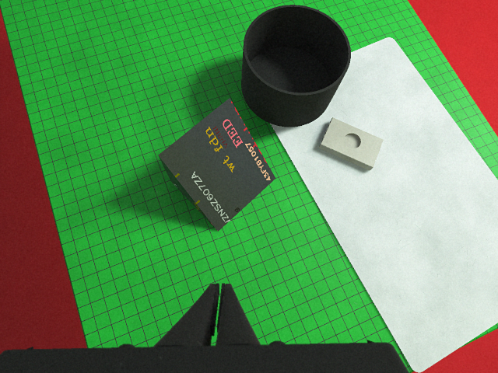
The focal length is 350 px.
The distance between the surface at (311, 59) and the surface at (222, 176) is 210mm.
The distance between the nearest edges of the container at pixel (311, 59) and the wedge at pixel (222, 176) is 41mm.
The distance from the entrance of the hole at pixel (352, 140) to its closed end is 5mm.
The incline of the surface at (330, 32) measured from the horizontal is 90 deg.
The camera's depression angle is 72 deg.
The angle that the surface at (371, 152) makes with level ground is 0 deg.
